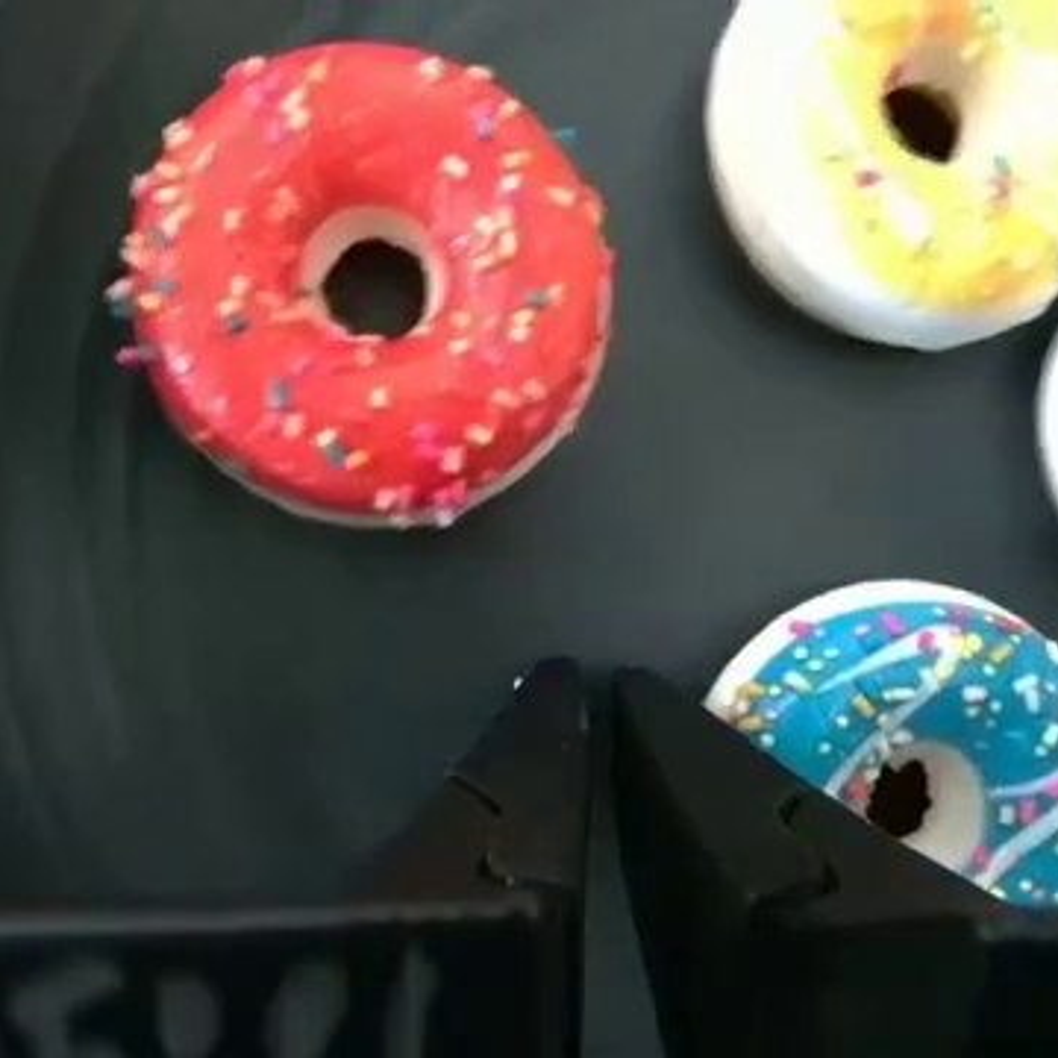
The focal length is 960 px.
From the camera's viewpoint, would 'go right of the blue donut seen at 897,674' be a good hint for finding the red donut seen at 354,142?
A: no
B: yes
A

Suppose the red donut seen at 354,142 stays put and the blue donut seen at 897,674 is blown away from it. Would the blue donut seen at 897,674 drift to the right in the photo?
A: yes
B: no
A

